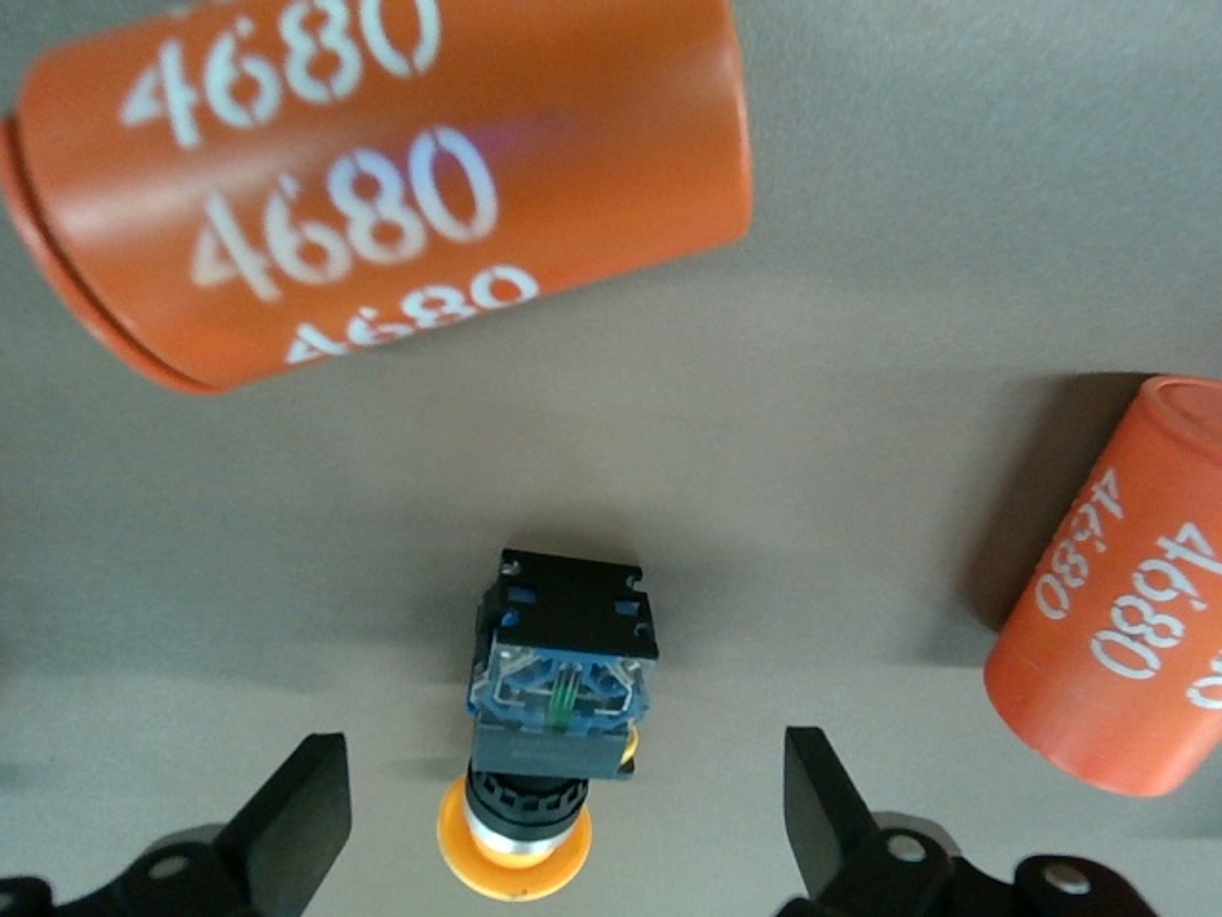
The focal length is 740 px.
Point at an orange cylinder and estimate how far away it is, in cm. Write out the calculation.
Location: (256, 190)
Edge pixels: (32, 248), (735, 46)
Size in pixels = √((735 − 32)² + (248 − 46)²) = 731 px
True size ≈ 7.9 cm
Distance from the camera = focal length × true size / size in pixels = 740 × 7.9 / 731 = 8.0 cm
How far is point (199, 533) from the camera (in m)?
0.152
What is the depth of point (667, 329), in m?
0.137
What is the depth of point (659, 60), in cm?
7.6
